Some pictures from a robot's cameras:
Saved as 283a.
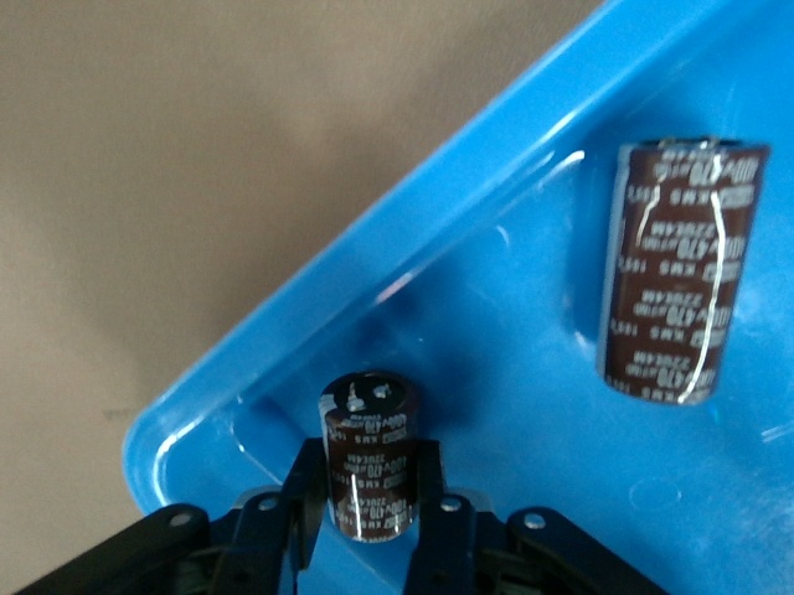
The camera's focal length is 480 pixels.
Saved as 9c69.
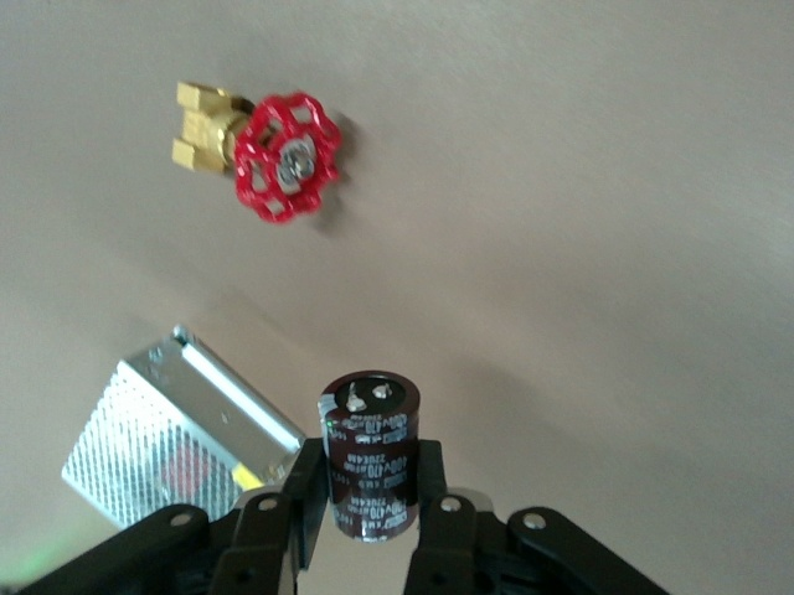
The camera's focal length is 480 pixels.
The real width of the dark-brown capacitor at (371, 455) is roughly 28 mm.
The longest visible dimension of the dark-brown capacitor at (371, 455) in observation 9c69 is 53 mm.
